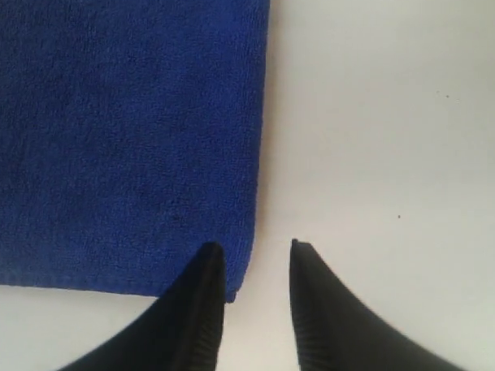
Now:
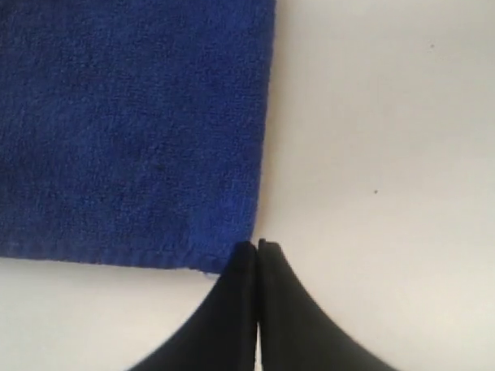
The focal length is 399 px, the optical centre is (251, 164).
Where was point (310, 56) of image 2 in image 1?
[343, 103]
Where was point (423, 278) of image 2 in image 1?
[440, 293]
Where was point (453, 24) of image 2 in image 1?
[468, 77]
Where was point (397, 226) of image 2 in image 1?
[417, 247]
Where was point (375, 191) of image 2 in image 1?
[398, 216]
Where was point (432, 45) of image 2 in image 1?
[449, 94]
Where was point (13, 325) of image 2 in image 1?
[107, 307]
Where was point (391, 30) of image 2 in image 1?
[413, 82]
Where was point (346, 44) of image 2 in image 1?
[374, 93]
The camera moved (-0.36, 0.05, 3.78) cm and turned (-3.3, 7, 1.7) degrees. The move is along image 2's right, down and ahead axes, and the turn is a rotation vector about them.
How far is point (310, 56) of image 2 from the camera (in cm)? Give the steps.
In image 1: (343, 103)
Lens distortion: small
Without the rotation = (343, 103) rotated by (3.3, -7, -1.7) degrees = (291, 79)
Parallax in y = 79 - 56 = 23 px
Pixels from centre = 79 - 164 = -85 px
Depth = (focal length · move down - pixels from centre · move ahead) / parallax = (399 · 0.05 - (-85) · 3.78) / 23 = (19.95 - (-321.3)) / 23 = 341.25 / 23 = 14.8 cm
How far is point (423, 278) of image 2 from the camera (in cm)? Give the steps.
In image 1: (440, 293)
Lens distortion: small
Without the rotation = (440, 293) rotated by (3.3, -7, -1.7) degrees = (384, 258)
Parallax in x = 384 - 423 = -39 px
Pixels from centre = 384 - 251 = 133 px
Depth = (focal length · move right - pixels from centre · move ahead) / parallax = (399 · (-0.36) - 133 · 3.78) / (-39) = (-143.64 - 502.74) / (-39) = -646.38 / (-39) = 16.6 cm
